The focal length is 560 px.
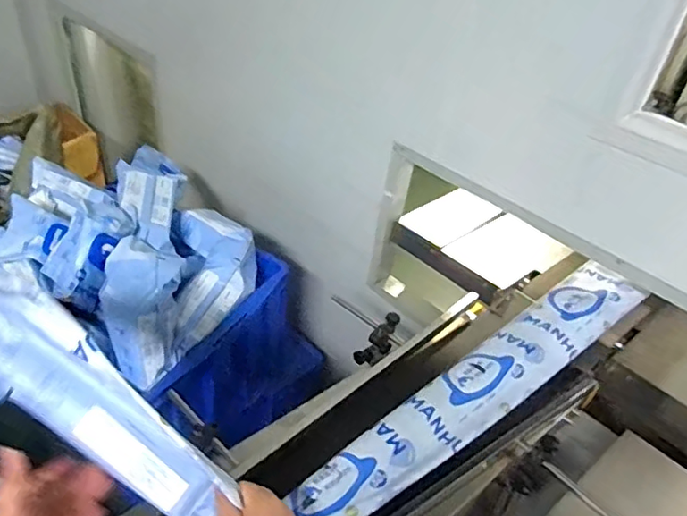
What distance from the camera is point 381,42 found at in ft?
4.403

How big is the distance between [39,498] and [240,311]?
24.32 inches

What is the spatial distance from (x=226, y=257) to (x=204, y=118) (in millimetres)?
787

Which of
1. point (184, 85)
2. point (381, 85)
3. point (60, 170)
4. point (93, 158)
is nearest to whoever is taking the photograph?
point (60, 170)

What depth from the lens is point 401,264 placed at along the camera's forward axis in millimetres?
1260

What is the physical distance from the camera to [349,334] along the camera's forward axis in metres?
1.426

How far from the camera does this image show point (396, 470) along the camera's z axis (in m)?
0.609

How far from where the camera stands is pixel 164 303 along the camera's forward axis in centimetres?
98.4

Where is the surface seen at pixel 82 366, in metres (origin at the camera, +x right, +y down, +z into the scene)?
(-0.240, 0.099, 0.491)

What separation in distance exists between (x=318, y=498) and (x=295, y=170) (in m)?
1.035

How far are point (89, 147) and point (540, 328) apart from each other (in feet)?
6.504

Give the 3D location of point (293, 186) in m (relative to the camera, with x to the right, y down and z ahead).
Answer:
(-0.133, -0.184, 1.471)

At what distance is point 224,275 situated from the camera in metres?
1.091

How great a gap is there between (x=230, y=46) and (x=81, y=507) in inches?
58.78

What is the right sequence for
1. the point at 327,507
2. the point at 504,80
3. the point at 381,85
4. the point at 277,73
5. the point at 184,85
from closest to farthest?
1. the point at 327,507
2. the point at 504,80
3. the point at 381,85
4. the point at 277,73
5. the point at 184,85

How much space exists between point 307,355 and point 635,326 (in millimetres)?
740

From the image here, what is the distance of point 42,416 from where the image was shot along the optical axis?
48.3 cm

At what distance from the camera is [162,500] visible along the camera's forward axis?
19.35 inches

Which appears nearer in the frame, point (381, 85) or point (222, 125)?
point (381, 85)

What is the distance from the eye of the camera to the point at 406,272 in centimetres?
126.1

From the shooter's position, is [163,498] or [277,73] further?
[277,73]

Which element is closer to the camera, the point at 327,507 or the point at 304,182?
the point at 327,507

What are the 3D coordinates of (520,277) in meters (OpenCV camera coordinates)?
(0.328, 0.039, 1.110)
